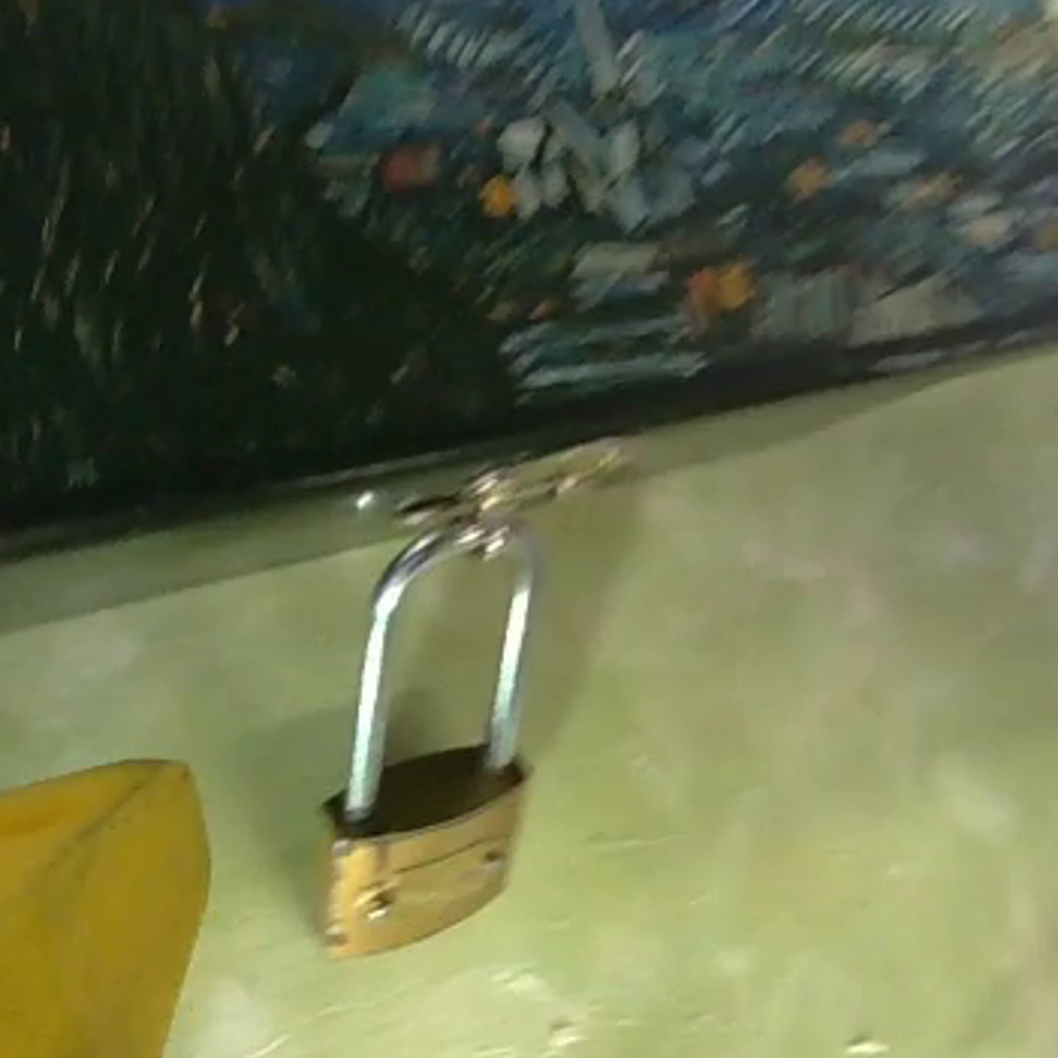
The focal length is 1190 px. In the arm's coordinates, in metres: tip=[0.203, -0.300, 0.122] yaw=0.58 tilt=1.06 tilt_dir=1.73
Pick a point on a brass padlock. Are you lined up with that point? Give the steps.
Brass padlock: at (417, 830)
Where the gripper would land, going straight down: (245, 810)
Error right in the picture ≈ 0.017 m
Error up in the picture ≈ -0.003 m
Picture right, in the arm's axes = (cos(yaw), sin(yaw)) = (cos(0.58), sin(0.58)) = (0.836, 0.548)
Picture up, in the arm's axes = (-sin(yaw), cos(yaw)) = (-0.548, 0.836)
Move = error right × picture right + error up × picture up = 0.017 × (0.836, 0.548) + (-0.003) × (-0.548, 0.836) = (0.016, 0.007) m
Target = tip + move = (0.203, -0.300) + (0.016, 0.007) = (0.219, -0.293) m
Distance to move = √(0.016² + 0.007²) = 0.017 m
Lined up (within 0.02 m)? 0.017 < 0.02, so yes
